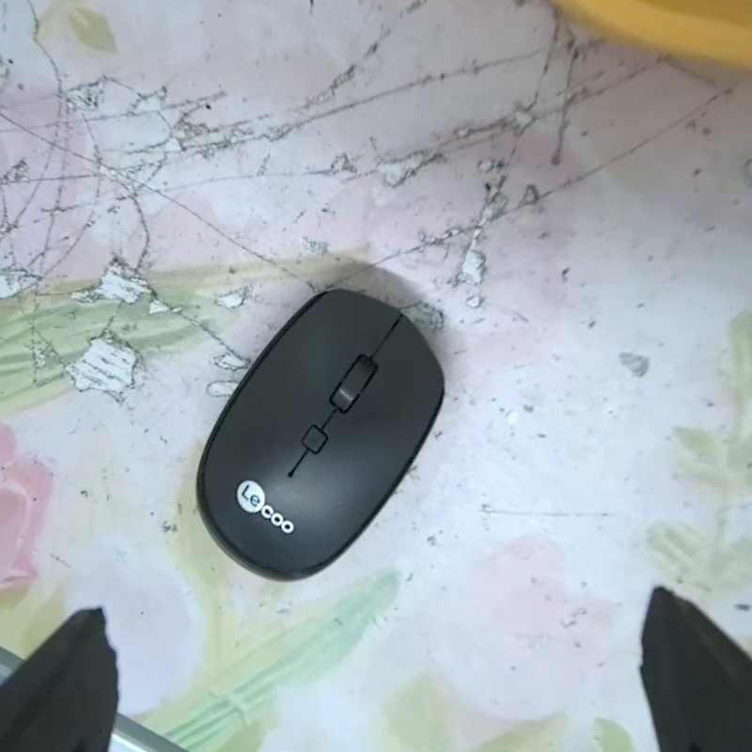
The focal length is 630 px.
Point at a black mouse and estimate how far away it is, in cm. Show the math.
Location: (330, 411)
Endpoints: (235, 558), (400, 312)
Apparent size = sqrt((400 - 235)**2 + (558 - 312)**2) = 296 px
Actual size ~ 9.0 cm
Depth = focal length * actual size / apparent size = 630 * 9.0 / 296 = 19.2 cm
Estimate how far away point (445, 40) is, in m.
0.20
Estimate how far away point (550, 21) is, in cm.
19.3
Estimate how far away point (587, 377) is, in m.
0.20
